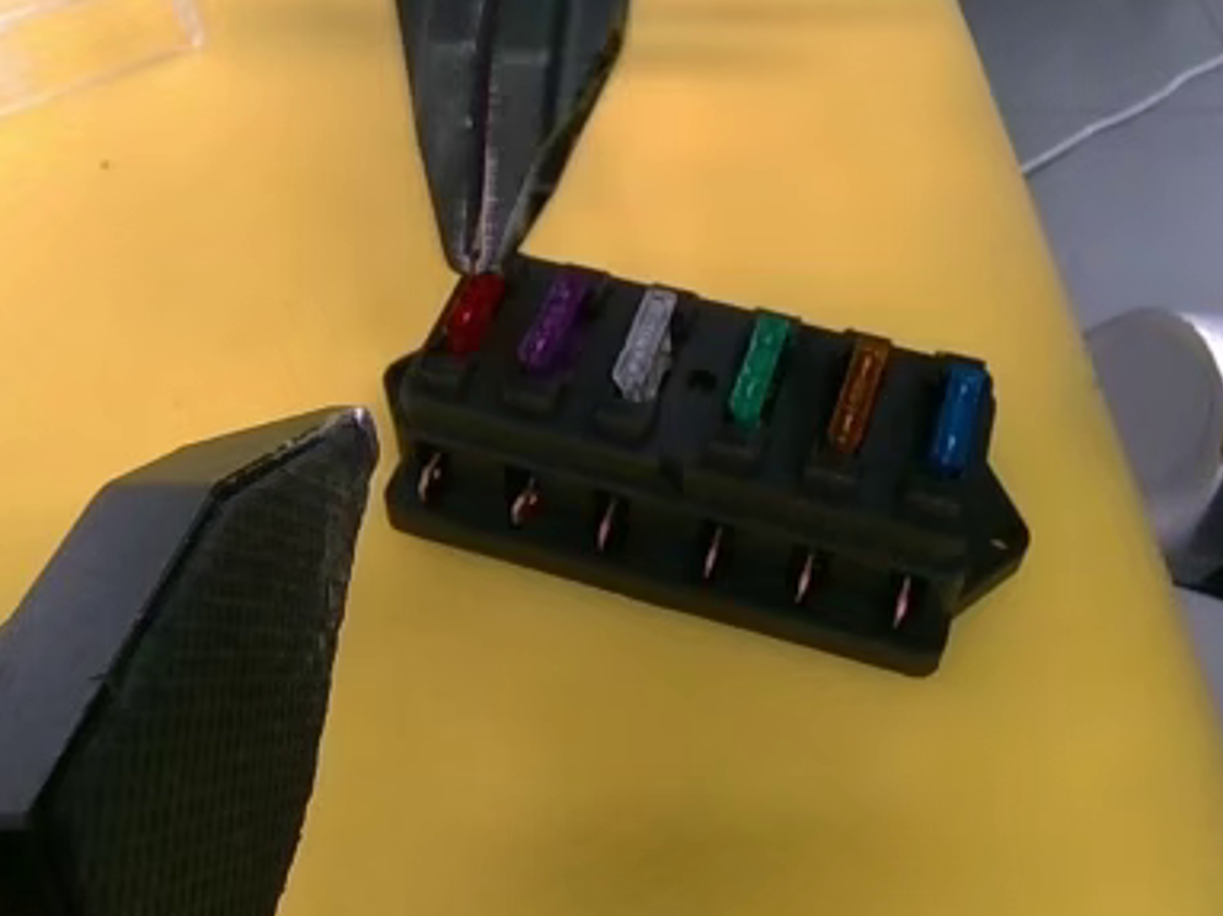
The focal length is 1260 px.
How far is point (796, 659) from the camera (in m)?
0.20
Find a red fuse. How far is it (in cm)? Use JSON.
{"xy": [474, 304], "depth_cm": 19.8}
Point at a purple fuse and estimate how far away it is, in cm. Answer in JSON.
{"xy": [550, 336], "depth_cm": 19.5}
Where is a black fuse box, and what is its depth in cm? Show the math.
Pixel: (787, 528)
Edge pixels: (667, 604), (747, 312)
Size in the image = √((747 − 667)² + (604 − 312)²) = 303 px
Real size ≈ 4.8 cm
Distance = focal length × real size ÷ size in the image = 1260 × 4.8 ÷ 303 = 20.0 cm
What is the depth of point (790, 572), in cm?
19.5
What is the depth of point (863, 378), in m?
0.19
